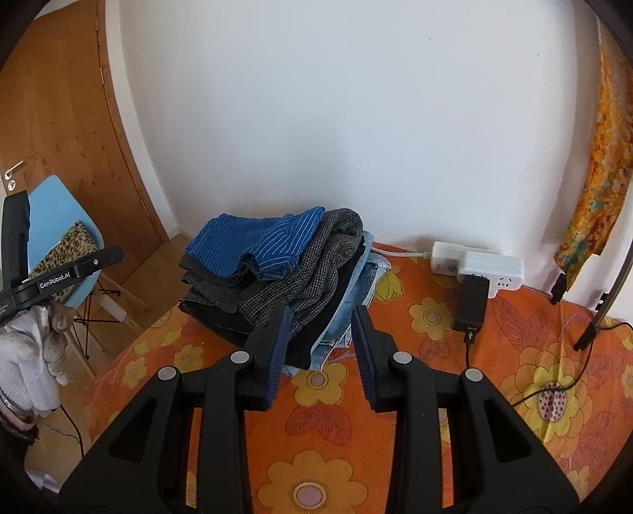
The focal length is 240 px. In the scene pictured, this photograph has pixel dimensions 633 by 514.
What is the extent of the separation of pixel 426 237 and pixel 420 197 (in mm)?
69

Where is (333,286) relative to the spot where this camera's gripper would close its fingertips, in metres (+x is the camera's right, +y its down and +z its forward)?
(0.016, 0.004, 0.144)

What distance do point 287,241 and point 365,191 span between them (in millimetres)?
194

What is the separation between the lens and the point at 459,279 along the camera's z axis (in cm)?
28.1

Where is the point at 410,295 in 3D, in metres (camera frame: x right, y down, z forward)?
(0.133, 0.064, 0.330)

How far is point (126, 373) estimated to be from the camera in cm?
29.8

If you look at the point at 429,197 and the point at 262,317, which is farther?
the point at 429,197

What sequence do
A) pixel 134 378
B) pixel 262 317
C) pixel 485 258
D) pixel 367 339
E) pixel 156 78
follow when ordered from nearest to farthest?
pixel 367 339 → pixel 262 317 → pixel 485 258 → pixel 134 378 → pixel 156 78

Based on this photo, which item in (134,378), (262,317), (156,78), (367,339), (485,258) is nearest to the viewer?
(367,339)

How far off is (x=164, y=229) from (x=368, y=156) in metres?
1.427

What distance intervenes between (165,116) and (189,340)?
2.589 ft

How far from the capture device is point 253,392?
0.067 meters

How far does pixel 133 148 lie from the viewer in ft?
3.292

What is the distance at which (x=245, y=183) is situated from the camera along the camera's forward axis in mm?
591

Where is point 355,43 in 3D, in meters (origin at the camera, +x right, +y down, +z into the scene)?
(0.049, -0.269, 0.229)

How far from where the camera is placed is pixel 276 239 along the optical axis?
244 millimetres

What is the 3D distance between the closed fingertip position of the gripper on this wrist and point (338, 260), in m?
0.157

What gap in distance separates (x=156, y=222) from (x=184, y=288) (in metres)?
0.613

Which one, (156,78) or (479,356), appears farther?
(156,78)

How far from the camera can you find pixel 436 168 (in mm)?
286

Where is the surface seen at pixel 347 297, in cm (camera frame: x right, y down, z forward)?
(3.8, 6.3, 31.9)

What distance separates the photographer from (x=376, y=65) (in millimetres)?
240

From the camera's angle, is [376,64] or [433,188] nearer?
[376,64]

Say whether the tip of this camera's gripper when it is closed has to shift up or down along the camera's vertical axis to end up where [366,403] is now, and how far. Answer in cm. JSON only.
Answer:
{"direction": "down", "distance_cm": 13.4}

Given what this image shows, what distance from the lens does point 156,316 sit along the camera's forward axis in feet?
2.809

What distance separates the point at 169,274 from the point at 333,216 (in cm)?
107.8

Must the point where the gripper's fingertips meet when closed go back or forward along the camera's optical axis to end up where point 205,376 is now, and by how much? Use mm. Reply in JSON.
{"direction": "back", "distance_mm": 59}
